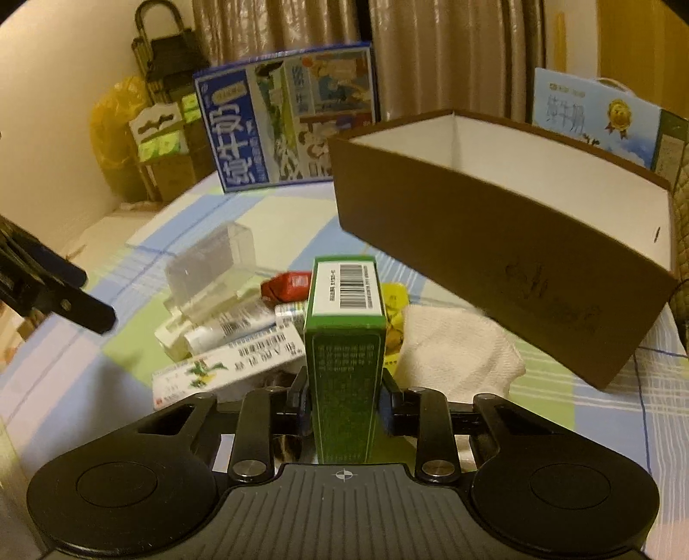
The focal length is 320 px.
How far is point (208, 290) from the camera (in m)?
0.263
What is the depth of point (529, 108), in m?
1.028
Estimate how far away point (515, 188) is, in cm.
41.0
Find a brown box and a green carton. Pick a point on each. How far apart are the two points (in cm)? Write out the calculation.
Brown box: pixel (541, 228), depth ≈ 18.0 cm
Green carton: pixel (345, 315), depth ≈ 10.2 cm
Gap in the image plane ≈ 13.9 cm
Depth gap = 18.0 − 10.2 = 7.8 cm
Distance = √(gap in the image plane² + depth gap²) = √(13.9² + 7.8²) = 15.9 cm
